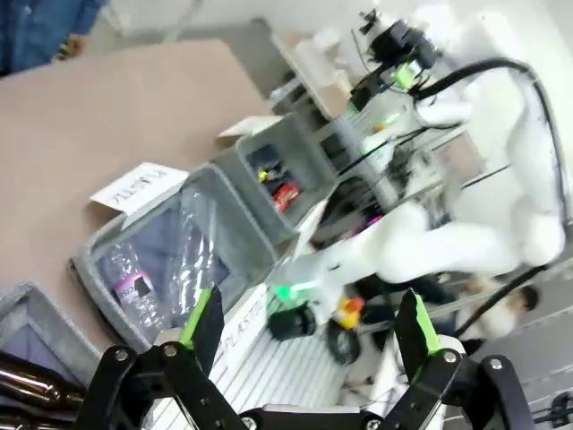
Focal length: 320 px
- larger camera distance point (166, 208) or the CAN basket @ (310, 149): the CAN basket @ (310, 149)
- camera range to the red can @ (286, 192): 76.7 cm
- point (334, 363)-point (146, 242) closer to camera: point (146, 242)
- range delta point (124, 37) minus point (236, 380): 116.0 cm
- point (390, 262) range from camera: 70.5 cm
- point (211, 34) distance to camera: 250.4 cm
- range the CAN basket @ (310, 149) to the red can @ (286, 192): 14.6 cm
- 3D distance between point (236, 380) and point (390, 262): 43.7 cm
